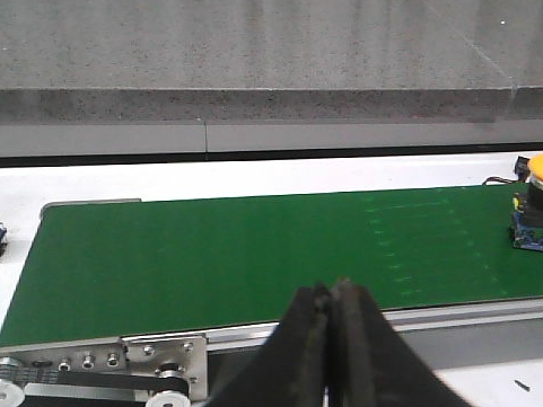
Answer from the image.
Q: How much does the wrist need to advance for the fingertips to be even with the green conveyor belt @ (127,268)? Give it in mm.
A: 271 millimeters
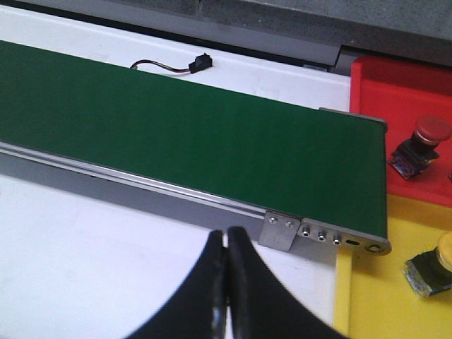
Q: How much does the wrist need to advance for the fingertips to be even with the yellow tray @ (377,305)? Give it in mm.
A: 166 millimeters
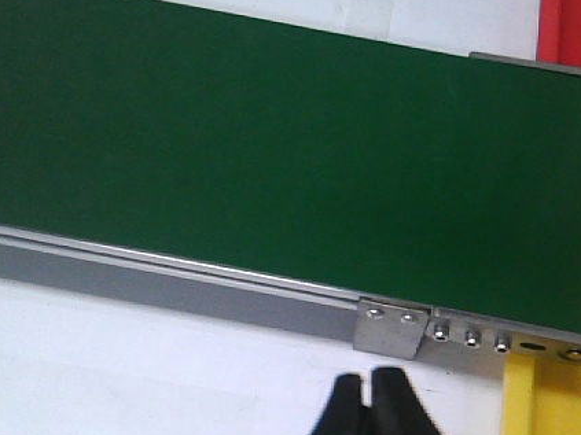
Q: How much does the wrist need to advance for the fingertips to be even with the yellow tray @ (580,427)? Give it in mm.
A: 191 millimeters
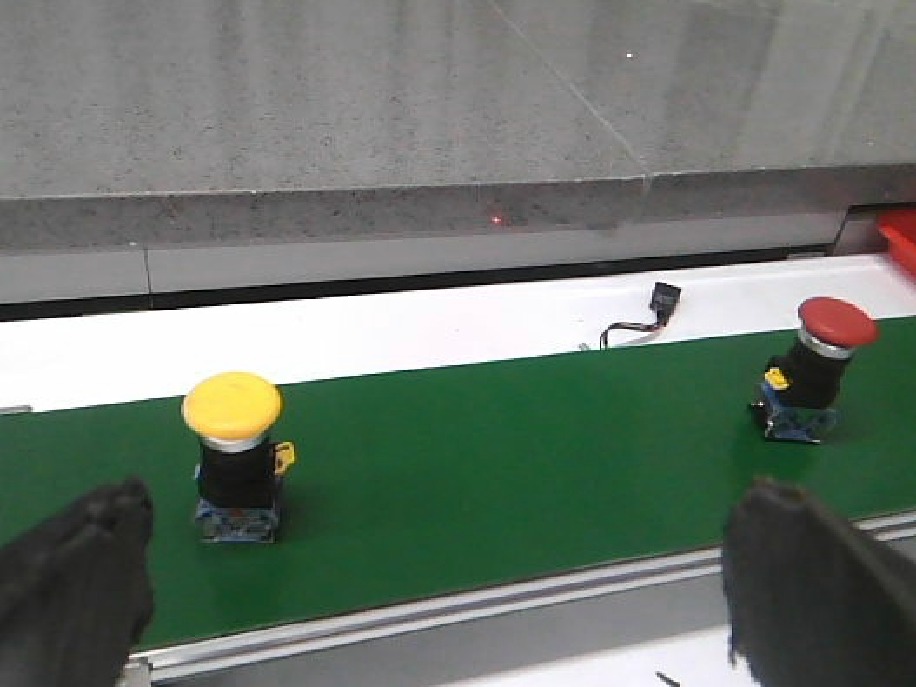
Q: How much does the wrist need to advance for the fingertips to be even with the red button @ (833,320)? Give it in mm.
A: 321 millimeters
